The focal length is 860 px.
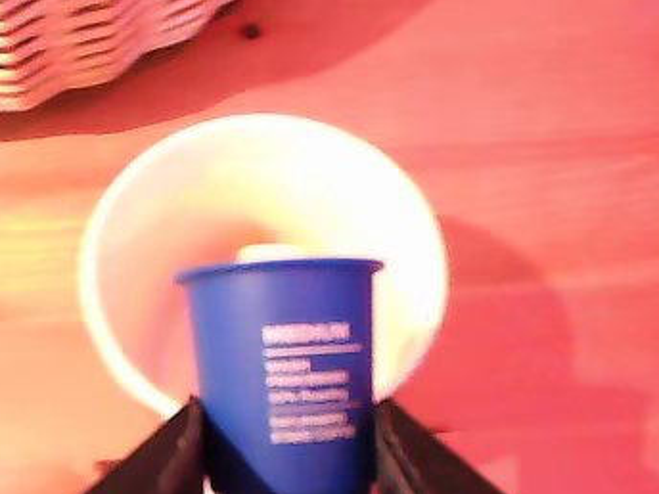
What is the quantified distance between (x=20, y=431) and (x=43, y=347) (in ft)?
0.089

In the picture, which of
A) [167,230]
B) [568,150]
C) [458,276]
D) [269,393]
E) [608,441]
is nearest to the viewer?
[269,393]

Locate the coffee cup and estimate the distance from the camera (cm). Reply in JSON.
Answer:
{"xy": [135, 224], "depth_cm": 21.2}

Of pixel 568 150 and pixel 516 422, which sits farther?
pixel 568 150

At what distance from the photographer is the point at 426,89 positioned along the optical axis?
0.327 m

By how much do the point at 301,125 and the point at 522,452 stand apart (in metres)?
0.121

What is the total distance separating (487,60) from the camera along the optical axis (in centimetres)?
33.6

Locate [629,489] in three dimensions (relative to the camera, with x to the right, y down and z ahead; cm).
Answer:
(8.6, 7.0, 26.1)

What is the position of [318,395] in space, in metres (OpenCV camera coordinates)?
(-0.001, 0.020, 0.117)

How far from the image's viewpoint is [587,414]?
0.888 ft

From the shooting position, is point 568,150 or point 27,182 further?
point 568,150

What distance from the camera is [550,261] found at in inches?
11.64

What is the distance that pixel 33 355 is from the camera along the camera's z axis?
26.4 cm

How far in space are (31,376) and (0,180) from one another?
0.244ft

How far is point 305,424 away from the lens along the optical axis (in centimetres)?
11.6

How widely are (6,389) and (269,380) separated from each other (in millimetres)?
170

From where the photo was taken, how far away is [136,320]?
21.8cm

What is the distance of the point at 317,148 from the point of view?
0.218m
